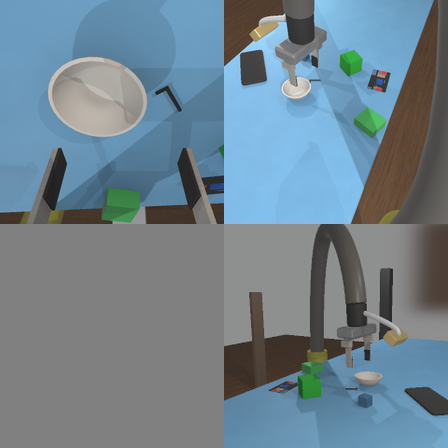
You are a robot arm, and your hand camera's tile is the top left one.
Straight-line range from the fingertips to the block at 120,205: 7.0 inches.
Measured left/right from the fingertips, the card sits 5.9 inches right.
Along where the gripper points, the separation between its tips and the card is 2.0 inches.
